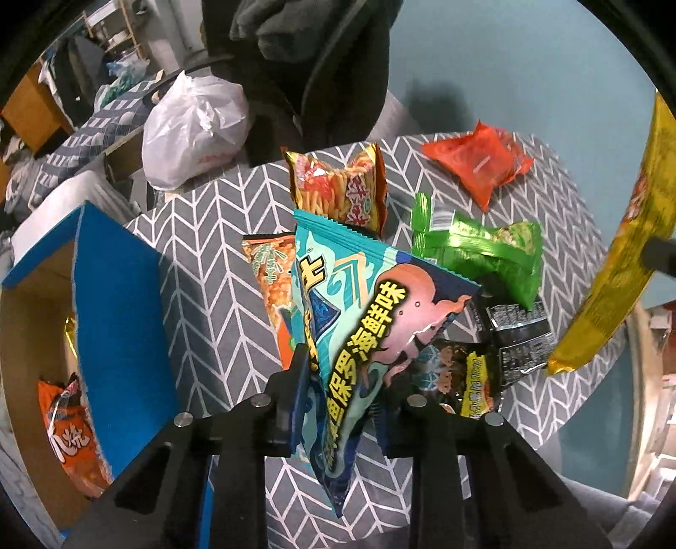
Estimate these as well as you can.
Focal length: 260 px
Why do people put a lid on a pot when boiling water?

A lid keeps heat in, so the water boils faster.

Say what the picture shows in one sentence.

The picture shows a gripper at a table of colourful snack packets, with an open box beside them.

Going by depth from the camera, is the blue box located at (118, 320) the nearer one relative to the white plastic bag located at (194, 126)?

Yes

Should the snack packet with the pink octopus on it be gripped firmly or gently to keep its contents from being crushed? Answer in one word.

Gently

Range to the chevron tablecloth located at (211, 262)? I need it in meters.

Around 0.221 m

Quick check: how far is the teal seafood snack bag located at (363, 320) from the spot at (432, 349)? I need it in meters.

Around 0.121 m

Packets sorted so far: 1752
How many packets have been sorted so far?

So far, 1752 packets have been sorted.

What's farther from the viewpoint: the spot at (432, 349) or the teal seafood snack bag located at (363, 320)?

The spot at (432, 349)

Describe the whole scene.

A black two-fingered gripper is over a table covered with a grey and white zigzag cloth, with a teal snack packet between its fingers. Other colourful snack packets lie around it, and an open blue box on the left has an orange packet inside. A white plastic bag and a dark piece of clothing or fabric are at the far side of the table.

